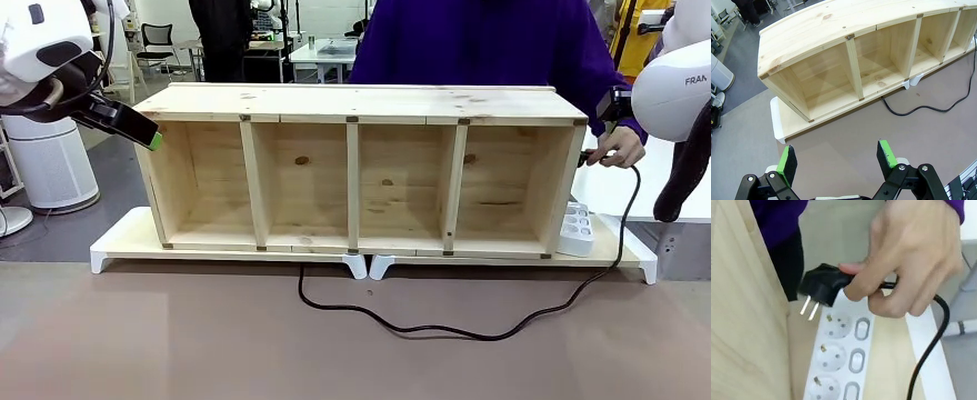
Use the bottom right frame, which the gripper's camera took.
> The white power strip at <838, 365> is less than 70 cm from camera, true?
yes
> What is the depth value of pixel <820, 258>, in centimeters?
159.5 cm
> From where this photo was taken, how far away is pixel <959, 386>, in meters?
1.309 m
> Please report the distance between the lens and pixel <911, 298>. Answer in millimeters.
271 mm
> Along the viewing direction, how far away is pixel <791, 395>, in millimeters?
416 mm
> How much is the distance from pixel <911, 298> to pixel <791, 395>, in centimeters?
22.7 cm
